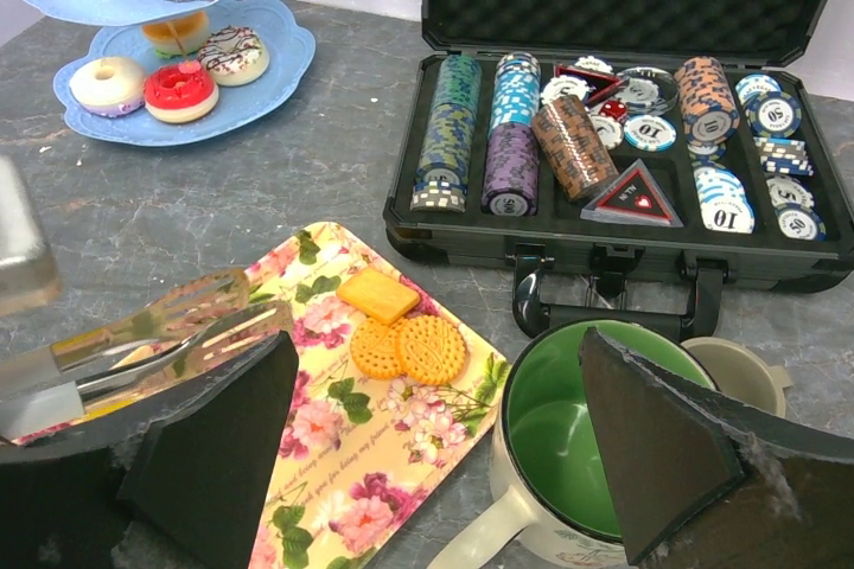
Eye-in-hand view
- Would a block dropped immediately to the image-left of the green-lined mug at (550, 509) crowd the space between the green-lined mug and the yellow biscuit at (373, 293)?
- yes
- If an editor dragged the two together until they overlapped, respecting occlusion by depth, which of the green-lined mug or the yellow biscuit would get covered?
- the yellow biscuit
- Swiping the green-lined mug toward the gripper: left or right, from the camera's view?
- left
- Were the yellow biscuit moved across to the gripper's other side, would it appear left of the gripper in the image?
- no
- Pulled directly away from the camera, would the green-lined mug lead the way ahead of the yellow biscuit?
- no
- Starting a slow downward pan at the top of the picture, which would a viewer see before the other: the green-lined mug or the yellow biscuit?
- the yellow biscuit
